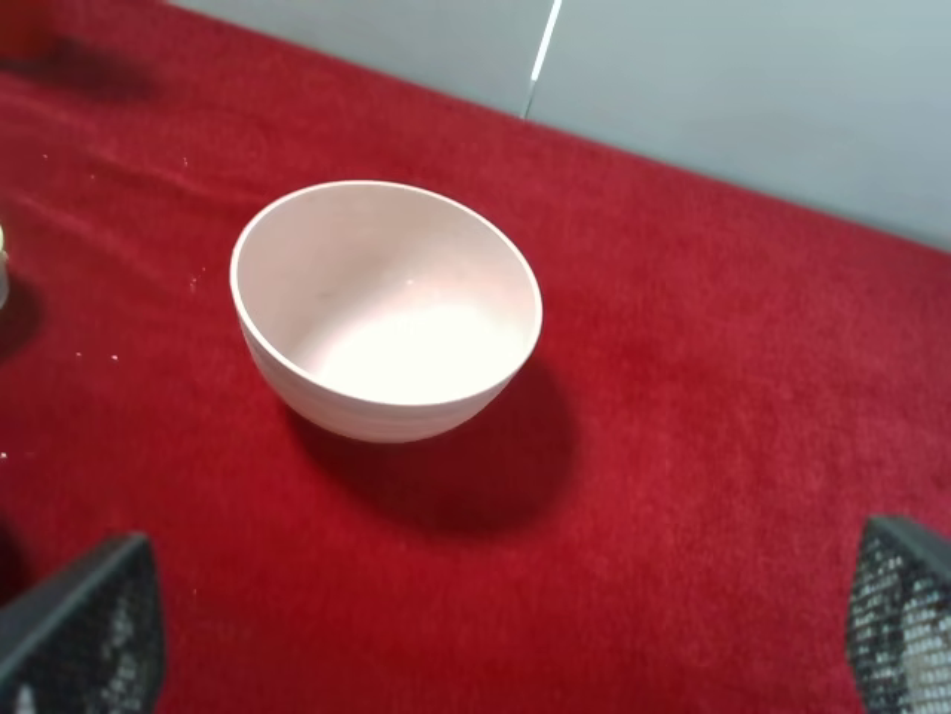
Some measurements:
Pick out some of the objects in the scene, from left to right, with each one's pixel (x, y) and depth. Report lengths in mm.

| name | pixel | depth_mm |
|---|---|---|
| white bowl | [376, 311] | 497 |
| red object | [664, 512] | 467 |

